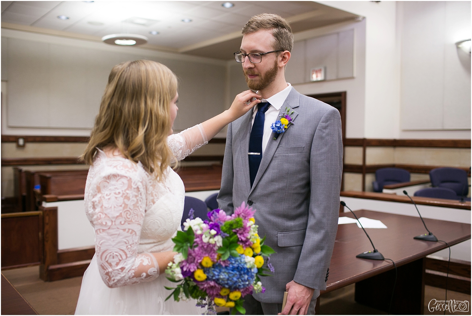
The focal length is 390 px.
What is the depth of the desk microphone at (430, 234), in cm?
259.0
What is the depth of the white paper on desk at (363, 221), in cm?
311.1
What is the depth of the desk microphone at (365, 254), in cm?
218.6
